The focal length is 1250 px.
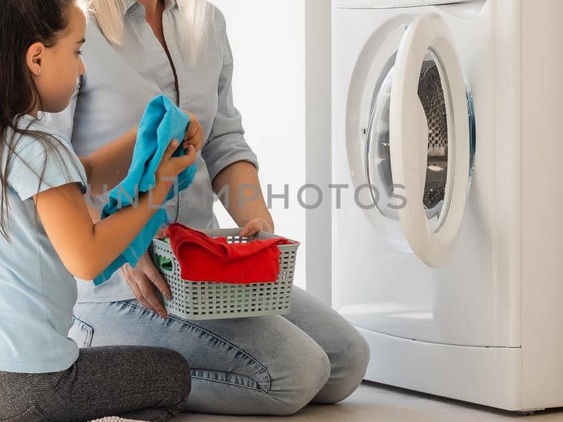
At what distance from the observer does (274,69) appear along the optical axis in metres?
3.10

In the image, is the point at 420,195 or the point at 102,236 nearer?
the point at 102,236

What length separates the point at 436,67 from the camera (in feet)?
8.53

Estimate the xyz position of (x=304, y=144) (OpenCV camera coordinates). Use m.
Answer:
(0.05, -0.16, 2.99)

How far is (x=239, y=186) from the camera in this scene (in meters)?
2.55

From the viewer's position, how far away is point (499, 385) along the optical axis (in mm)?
2557

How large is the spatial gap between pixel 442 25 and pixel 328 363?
0.72 metres

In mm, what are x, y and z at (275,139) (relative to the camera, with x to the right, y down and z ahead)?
(-15, -177, 3102)

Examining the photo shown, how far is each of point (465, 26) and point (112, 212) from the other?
0.87 metres

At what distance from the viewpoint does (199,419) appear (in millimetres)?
2493

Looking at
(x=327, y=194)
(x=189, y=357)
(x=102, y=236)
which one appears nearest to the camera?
(x=102, y=236)

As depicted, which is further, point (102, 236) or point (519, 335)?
point (519, 335)

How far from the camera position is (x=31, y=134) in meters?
2.09

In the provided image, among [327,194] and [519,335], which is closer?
[519,335]

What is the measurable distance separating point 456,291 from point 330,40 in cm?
74

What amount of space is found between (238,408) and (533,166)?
0.77 meters

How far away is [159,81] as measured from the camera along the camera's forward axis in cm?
247

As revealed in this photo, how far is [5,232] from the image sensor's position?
2109 mm

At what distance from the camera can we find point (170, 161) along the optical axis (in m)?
2.17

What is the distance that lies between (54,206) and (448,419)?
0.94 meters

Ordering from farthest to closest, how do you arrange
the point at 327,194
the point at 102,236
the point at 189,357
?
the point at 327,194 → the point at 189,357 → the point at 102,236

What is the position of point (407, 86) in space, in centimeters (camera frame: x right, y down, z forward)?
(25, -24, 245)

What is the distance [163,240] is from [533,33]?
2.79ft
